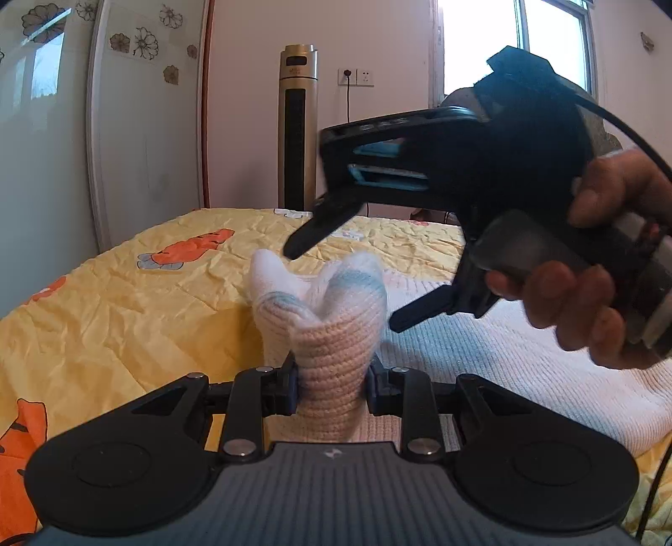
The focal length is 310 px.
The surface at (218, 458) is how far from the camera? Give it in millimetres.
57
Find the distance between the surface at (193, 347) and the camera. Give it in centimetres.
26
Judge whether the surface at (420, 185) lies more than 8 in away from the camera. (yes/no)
no
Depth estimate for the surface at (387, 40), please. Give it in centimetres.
118
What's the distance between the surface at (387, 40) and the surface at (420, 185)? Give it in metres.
1.54
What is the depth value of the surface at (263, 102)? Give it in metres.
1.32
